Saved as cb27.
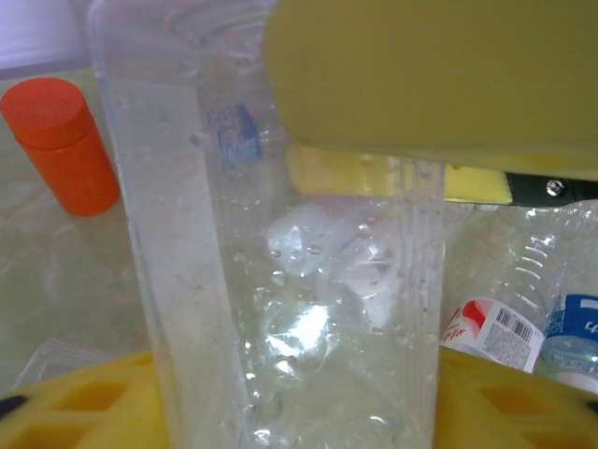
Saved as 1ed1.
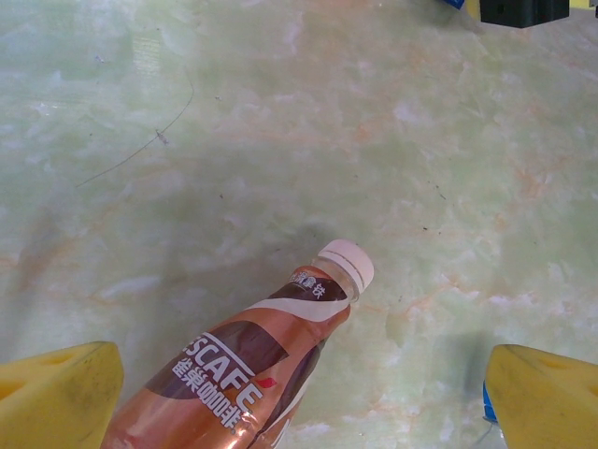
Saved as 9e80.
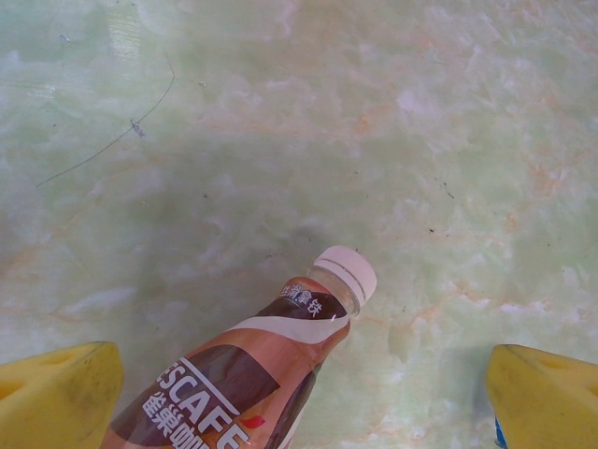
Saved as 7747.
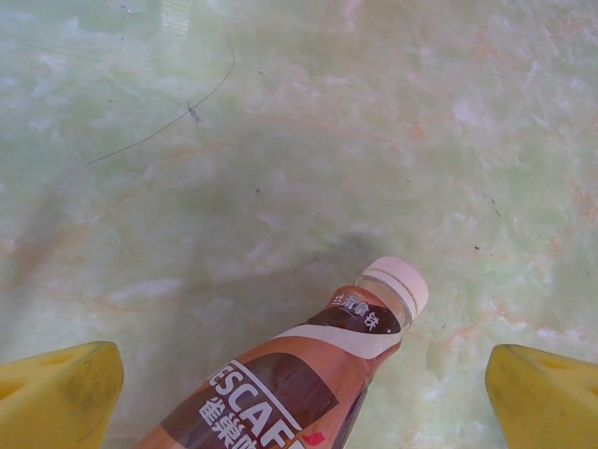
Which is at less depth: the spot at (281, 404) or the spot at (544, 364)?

The spot at (544, 364).

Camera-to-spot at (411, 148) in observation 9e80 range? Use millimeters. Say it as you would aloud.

Two hundred thirty-nine millimetres.

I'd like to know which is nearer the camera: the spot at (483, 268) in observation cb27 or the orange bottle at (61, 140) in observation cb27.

The orange bottle at (61, 140) in observation cb27.

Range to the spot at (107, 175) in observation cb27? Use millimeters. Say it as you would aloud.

Three hundred eleven millimetres.

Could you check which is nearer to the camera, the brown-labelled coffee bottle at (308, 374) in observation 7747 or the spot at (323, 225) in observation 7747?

The brown-labelled coffee bottle at (308, 374) in observation 7747.

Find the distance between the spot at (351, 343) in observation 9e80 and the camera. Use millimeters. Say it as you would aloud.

One hundred ninety-seven millimetres.

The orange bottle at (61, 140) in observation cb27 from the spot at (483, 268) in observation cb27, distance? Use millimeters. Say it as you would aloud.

Three hundred ninety millimetres.

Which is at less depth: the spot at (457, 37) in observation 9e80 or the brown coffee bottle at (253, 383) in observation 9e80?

The brown coffee bottle at (253, 383) in observation 9e80.

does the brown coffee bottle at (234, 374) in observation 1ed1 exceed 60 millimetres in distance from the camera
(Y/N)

Y.

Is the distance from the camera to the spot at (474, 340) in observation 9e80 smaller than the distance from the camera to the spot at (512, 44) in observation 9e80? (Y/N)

Y.

